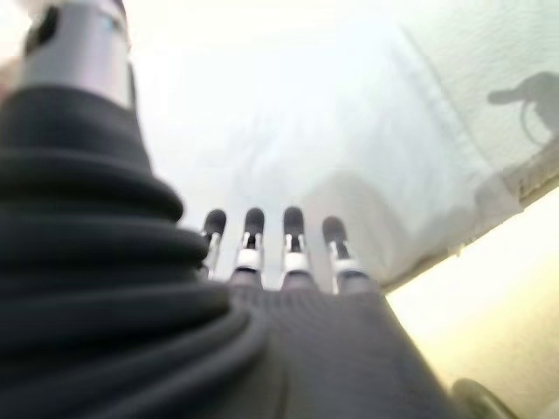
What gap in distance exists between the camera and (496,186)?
0.335 m

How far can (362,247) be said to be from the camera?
0.307m

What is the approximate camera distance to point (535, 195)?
1.153 ft

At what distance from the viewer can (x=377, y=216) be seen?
302 mm

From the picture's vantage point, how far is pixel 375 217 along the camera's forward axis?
0.303 m

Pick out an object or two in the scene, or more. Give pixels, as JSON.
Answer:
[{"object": "hanging duvet", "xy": [349, 131]}]
